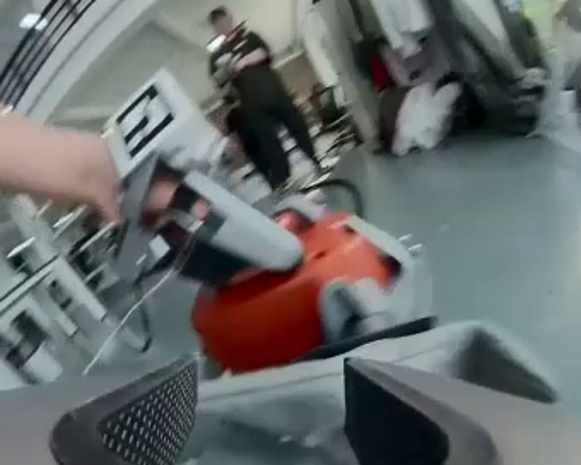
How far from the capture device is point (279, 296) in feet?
0.686

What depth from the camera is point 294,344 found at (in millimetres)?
209

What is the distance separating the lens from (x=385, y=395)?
0.082m

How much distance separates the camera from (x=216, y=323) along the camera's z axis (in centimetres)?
22.6

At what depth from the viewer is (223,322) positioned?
8.81 inches

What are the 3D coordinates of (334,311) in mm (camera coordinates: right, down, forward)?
(34, 61, 194)

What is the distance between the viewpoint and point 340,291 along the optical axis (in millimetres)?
195

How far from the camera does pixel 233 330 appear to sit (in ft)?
0.725

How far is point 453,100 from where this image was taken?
123.9 centimetres

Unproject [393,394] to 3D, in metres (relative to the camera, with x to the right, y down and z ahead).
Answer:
(0.036, 0.055, 0.078)

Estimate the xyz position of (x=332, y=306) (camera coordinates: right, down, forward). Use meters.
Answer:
(0.032, 0.057, 0.194)

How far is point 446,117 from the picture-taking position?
4.208ft
